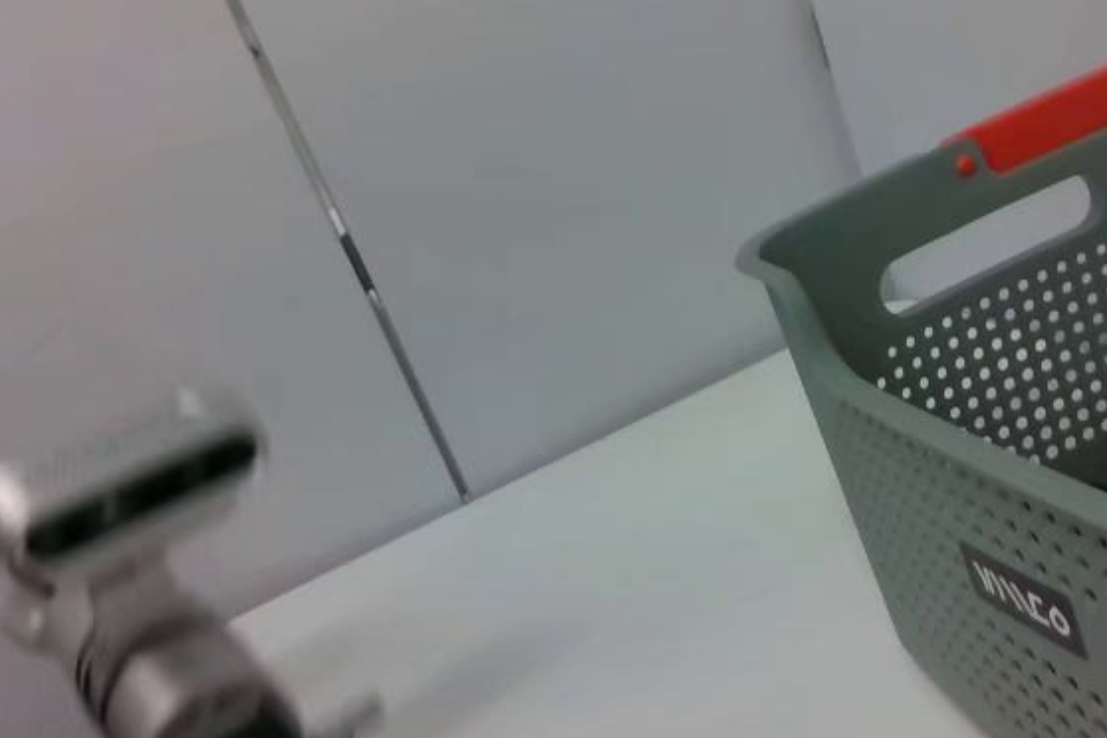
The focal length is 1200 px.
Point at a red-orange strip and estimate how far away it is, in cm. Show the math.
Location: (1100, 96)
Endpoints: (1085, 76), (1104, 126)
Apparent size = √((1104 − 1085)² + (126 − 76)²) = 53 px
Real size ≈ 2.4 cm
Distance = focal length × real size ÷ apparent size = 1200 × 2.4 ÷ 53 = 54.3 cm
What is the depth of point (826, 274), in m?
0.51
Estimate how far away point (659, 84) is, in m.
0.84
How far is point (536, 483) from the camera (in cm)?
84.6
